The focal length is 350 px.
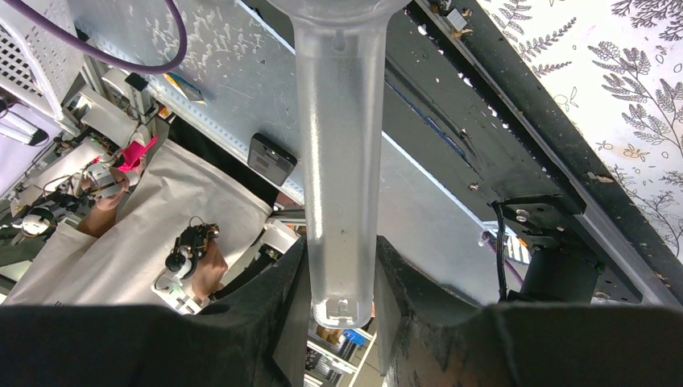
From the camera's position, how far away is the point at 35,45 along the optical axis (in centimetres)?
41.6

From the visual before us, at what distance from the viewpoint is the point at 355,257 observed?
12.1 cm

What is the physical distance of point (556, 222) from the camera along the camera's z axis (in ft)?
1.133

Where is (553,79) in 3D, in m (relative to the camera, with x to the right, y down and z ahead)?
(0.133, -0.075, 0.219)

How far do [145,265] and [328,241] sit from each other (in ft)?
3.121

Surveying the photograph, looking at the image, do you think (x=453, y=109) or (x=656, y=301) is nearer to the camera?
(x=453, y=109)

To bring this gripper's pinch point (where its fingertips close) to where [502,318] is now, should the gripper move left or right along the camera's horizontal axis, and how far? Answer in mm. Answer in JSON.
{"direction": "right", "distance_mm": 16}

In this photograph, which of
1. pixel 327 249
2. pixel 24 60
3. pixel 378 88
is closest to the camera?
pixel 378 88

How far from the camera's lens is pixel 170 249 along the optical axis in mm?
920

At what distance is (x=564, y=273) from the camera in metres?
0.337

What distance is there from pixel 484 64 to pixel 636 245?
0.838 feet

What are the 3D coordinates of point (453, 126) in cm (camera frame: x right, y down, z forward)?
(9.6, -6.2, 30.6)

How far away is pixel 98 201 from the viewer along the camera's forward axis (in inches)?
35.18

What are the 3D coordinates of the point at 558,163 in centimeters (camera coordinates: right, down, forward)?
(18.7, -3.0, 30.2)

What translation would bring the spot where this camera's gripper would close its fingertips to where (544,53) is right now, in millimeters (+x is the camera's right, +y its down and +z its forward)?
(121, -105, 58)

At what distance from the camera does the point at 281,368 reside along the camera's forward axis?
0.237ft

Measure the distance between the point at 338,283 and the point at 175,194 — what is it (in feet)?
2.939

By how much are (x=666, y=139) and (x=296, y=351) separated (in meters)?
0.259

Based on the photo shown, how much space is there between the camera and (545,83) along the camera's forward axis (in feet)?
0.733

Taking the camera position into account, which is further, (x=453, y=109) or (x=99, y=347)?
(x=453, y=109)

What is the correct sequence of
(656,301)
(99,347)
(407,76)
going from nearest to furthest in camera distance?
(99,347) → (407,76) → (656,301)

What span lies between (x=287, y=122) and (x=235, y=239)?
1.974 ft

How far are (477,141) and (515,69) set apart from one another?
71mm

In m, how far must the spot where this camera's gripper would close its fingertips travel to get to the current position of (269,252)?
0.895

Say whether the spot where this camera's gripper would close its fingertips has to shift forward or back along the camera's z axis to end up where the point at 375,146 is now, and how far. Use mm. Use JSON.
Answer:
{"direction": "back", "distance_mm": 46}

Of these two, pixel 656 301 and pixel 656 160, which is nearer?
pixel 656 160

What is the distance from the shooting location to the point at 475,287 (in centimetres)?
66.8
